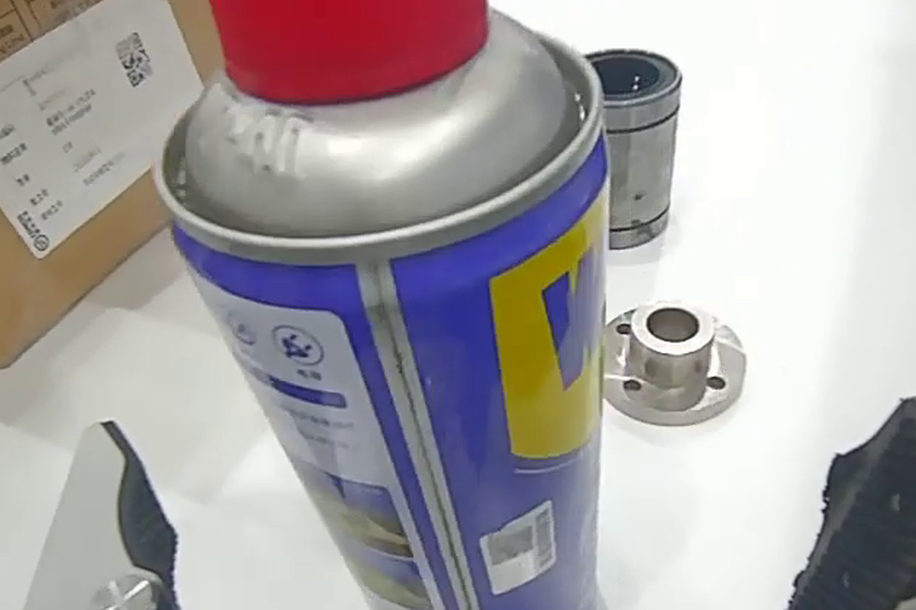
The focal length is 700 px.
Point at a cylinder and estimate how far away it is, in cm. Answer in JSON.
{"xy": [636, 140], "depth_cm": 27.9}
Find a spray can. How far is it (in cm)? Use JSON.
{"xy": [406, 331], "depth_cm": 8.9}
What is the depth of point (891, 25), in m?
0.447
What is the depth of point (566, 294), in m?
0.096
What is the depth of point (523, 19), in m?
0.507
